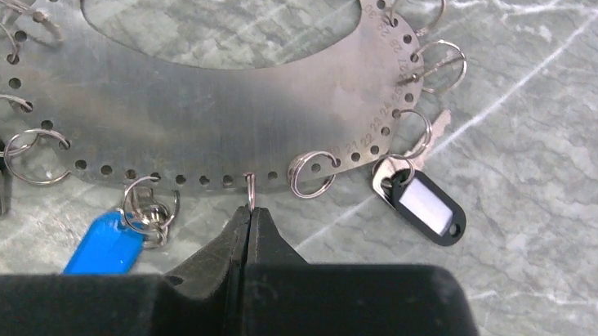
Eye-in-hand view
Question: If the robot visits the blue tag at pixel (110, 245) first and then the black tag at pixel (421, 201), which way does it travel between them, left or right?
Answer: right

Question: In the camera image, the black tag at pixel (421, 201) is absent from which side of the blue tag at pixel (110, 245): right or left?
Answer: left

